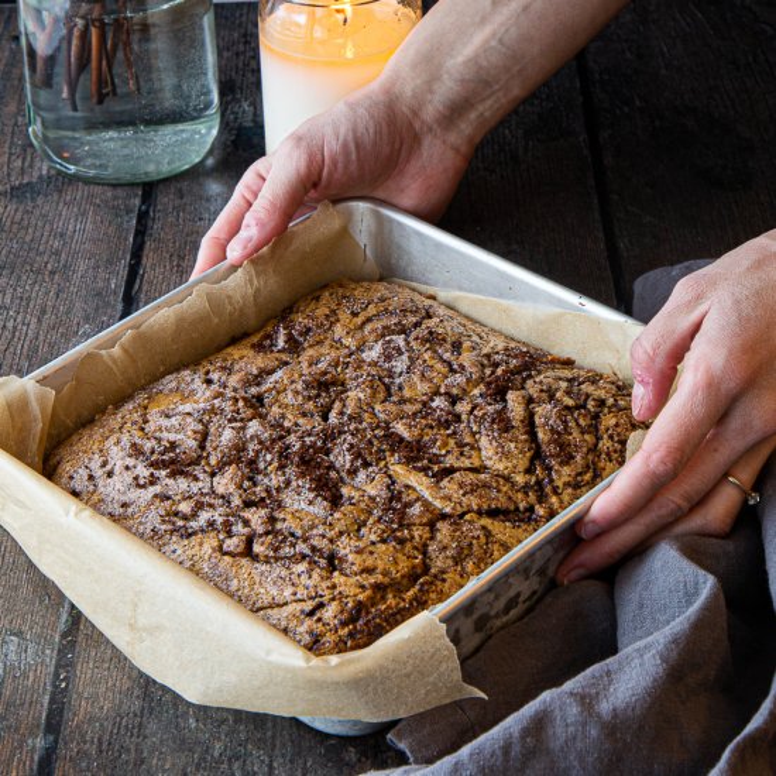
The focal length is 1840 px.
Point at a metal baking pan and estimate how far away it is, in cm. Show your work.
Position in the image: (439, 271)
Edges: (337, 208), (528, 605)
Size in the image = √((528 - 337)² + (605 - 208)²) = 441 px
Actual size ≈ 21.5 cm
Depth = focal length · actual size / size in the image = 1840 · 21.5 / 441 = 89.7 cm
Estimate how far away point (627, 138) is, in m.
1.153
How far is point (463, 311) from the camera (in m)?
0.933
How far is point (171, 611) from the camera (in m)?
0.733
